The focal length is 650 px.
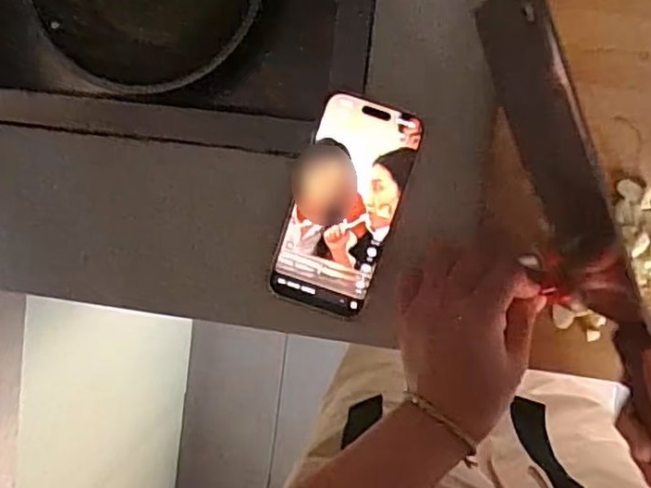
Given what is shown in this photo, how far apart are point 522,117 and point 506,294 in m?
0.12

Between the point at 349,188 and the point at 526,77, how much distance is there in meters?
0.13

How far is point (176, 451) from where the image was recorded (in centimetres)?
123.1

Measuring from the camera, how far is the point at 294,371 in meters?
1.34

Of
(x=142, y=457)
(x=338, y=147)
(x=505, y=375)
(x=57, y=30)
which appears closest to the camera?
(x=505, y=375)

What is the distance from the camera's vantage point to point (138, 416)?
105.8 centimetres

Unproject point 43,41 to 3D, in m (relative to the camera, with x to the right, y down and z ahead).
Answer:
(-0.266, -0.192, 0.611)

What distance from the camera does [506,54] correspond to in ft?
1.33

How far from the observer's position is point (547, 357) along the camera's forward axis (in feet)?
1.45

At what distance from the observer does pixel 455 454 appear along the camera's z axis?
39.0cm

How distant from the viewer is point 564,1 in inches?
16.34

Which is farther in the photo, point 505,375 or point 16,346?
point 16,346

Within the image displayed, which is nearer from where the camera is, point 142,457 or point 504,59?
point 504,59

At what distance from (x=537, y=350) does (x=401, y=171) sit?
15.3 cm

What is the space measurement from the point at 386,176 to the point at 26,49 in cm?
37.4

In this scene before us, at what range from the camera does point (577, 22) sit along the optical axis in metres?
0.42

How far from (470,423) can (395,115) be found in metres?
0.20

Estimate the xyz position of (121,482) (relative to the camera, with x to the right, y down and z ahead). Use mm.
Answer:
(-320, 375, 1016)

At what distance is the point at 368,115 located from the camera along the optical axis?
441mm

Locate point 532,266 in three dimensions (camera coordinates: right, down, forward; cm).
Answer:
(13.4, 1.5, 42.3)

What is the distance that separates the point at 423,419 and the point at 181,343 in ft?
2.84

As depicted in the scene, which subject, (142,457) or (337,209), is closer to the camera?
(337,209)

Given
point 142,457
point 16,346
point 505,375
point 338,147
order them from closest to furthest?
point 505,375 → point 338,147 → point 16,346 → point 142,457
